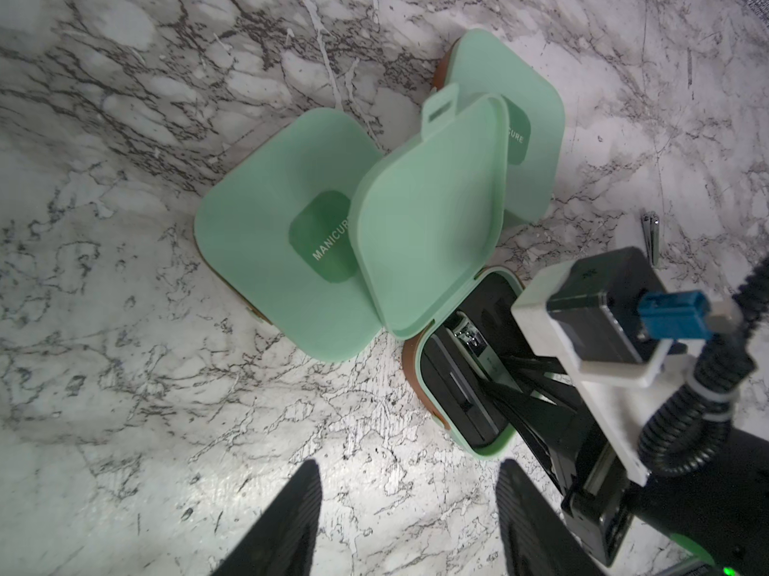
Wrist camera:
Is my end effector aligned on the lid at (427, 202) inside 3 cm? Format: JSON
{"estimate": false}

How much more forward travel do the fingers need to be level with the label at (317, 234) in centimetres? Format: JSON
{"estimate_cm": 10.0}

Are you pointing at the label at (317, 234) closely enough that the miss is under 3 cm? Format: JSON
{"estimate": false}

